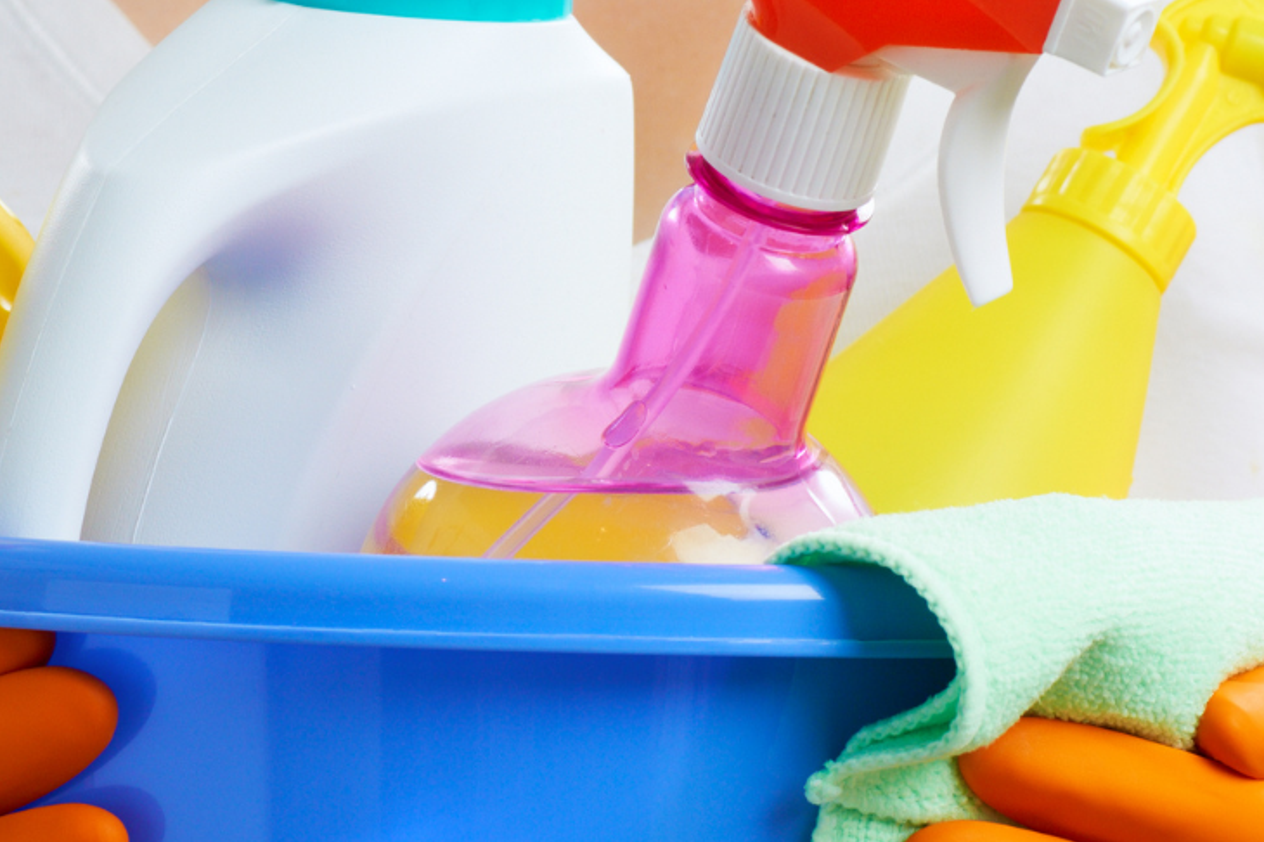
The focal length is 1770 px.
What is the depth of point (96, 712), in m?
0.328
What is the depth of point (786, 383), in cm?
40.9
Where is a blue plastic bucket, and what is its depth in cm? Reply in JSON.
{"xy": [440, 797], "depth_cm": 32.7}
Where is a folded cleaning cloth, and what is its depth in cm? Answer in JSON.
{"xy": [1055, 660], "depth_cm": 32.5}
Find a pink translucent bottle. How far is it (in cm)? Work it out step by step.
Position in the image: (662, 409)
Opposite edges: (373, 551), (859, 222)
Size in pixels = sqrt((859 - 373)^2 + (551 - 222)^2) = 587 px
Real size: about 13.4 cm
Depth = focal length * real size / size in pixels = 1770 * 13.4 / 587 = 40.4 cm
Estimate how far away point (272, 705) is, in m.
0.322
